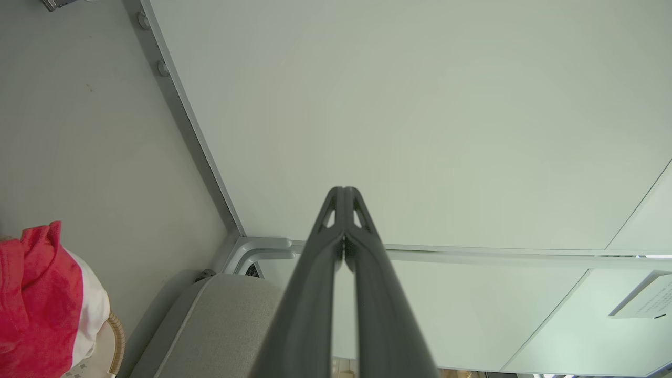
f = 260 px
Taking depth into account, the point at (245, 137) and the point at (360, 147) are 279 mm apart.
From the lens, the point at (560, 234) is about 706 mm away.
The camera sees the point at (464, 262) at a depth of 807 mm.
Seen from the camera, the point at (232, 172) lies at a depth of 699 mm.
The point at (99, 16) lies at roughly 448 mm from the camera.
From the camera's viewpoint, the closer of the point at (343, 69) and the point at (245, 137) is the point at (343, 69).
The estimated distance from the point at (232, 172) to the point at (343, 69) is 404 mm.
